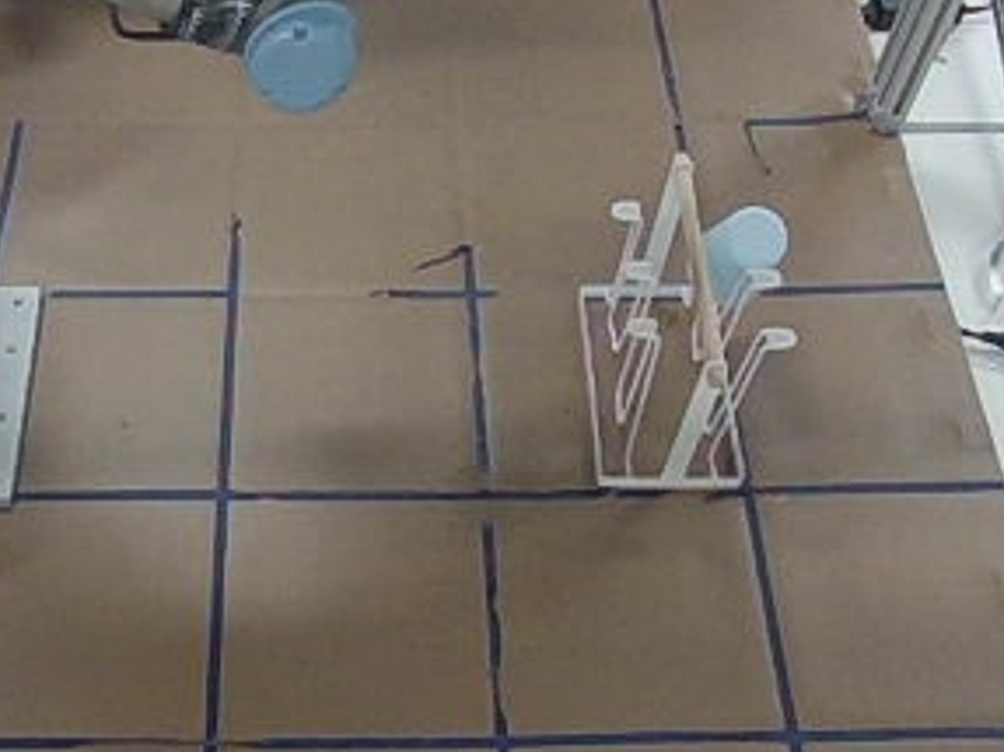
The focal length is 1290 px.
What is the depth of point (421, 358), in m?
1.260
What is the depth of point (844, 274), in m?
1.303
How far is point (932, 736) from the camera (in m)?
1.058
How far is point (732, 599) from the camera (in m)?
1.124
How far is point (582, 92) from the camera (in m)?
1.442
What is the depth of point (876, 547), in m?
1.147
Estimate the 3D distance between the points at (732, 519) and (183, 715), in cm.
51.8
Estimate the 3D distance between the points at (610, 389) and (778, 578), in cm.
24.0
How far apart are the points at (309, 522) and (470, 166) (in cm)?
47.6
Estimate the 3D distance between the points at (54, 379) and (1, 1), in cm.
55.5
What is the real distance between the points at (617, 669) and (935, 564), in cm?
30.8
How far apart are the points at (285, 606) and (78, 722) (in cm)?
20.1
